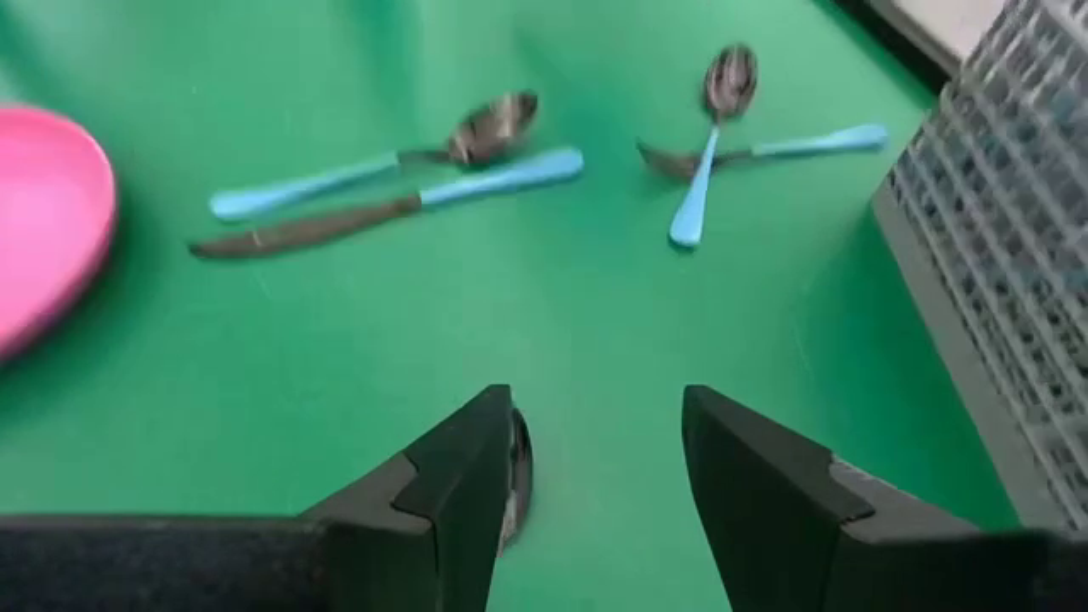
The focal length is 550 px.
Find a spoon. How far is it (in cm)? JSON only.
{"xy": [488, 133], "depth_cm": 33.1}
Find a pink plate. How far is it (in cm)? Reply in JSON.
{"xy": [58, 209], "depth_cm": 30.8}
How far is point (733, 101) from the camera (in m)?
0.362
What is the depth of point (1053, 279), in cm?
21.3
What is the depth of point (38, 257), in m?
0.293
